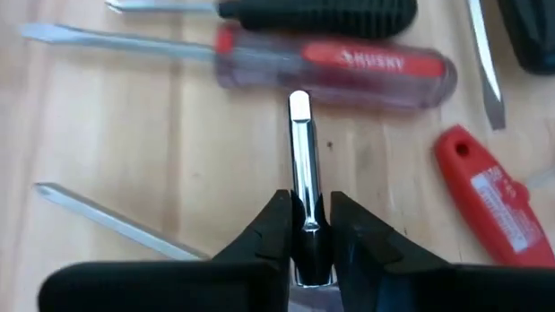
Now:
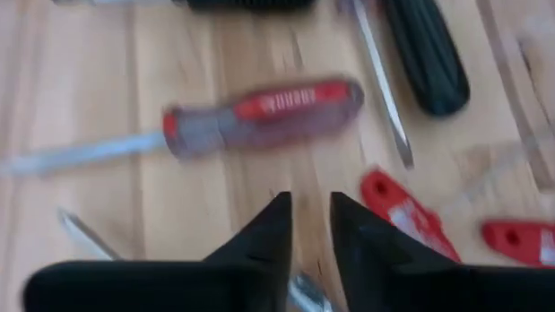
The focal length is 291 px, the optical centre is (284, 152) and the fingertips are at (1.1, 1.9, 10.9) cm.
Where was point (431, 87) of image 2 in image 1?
[548, 35]
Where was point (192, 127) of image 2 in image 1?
[247, 58]
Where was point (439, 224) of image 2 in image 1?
[527, 199]
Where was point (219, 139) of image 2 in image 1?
[276, 79]
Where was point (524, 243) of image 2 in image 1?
out of view
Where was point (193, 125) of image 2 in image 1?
[248, 56]
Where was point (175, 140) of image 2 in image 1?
[223, 67]
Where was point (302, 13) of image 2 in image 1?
out of view
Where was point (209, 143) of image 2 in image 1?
[264, 80]
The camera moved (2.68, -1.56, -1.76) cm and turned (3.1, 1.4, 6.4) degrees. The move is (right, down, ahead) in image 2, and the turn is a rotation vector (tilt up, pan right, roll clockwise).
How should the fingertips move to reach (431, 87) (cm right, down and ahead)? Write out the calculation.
Match in image 1: (548, 35)
Lens distortion: small
With the camera's turn undone = (548, 35) rotated by (-3.1, -1.4, -6.4) degrees = (517, 28)
Disparity in x = 517 − 431 = 86 px
Pixels from centre = 517 − 284 = 233 px
Depth = (focal length × move right − pixels from centre × move ahead) ÷ disparity = (291 × 2.68 − 233 × (-1.76)) ÷ 86 = (779.88 − (-410.08)) ÷ 86 = 1189.96 ÷ 86 = 13.8 cm
Right of the camera = (x − centre x) × depth ÷ focal length = (431 − 284) × 13.8 ÷ 291 = 7.0 cm
Down from the camera = (y − centre y) × depth ÷ focal length = (87 − 152) × 13.8 ÷ 291 = -3.1 cm
Offset = (right, down, depth) − fingertips = (7.0, -3.1, 13.8) − (1.1, 1.9, 10.9) = (5.9, -5.0, 2.9) cm
Is that point where the fingertips would close? no
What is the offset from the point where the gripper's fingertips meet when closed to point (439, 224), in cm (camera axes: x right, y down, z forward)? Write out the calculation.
Match in image 1: (527, 199)
Lens distortion: small
With the camera's turn undone = (527, 199) rotated by (-3.1, -1.4, -6.4) degrees = (521, 187)
Disparity in x = 521 − 439 = 82 px
Pixels from centre = 521 − 284 = 237 px
Depth = (focal length × move right − pixels from centre × move ahead) ÷ disparity = (291 × 2.68 − 237 × (-1.76)) ÷ 82 = (779.88 − (-417.12)) ÷ 82 = 1197 ÷ 82 = 14.6 cm
Right of the camera ≈ 7.9 cm
Down from the camera ≈ 3.7 cm
Offset = (right, down, depth) − fingertips = (7.9, 3.7, 14.6) − (1.1, 1.9, 10.9) = (6.8, 1.8, 3.7) cm
Is that point where the fingertips would close? no
